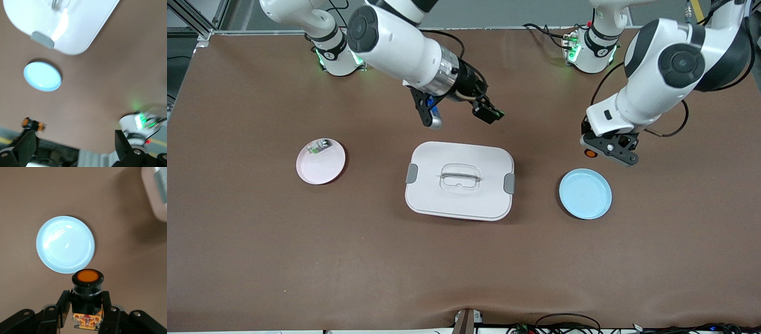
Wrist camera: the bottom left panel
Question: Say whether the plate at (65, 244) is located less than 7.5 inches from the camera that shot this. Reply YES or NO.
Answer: NO.

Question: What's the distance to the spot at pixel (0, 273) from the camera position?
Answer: 19.4 inches.

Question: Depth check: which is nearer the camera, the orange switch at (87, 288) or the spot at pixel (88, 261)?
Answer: The orange switch at (87, 288).

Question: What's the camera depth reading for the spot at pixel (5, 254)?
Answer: 18.7 inches.

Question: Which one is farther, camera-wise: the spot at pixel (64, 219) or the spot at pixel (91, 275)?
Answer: The spot at pixel (64, 219).

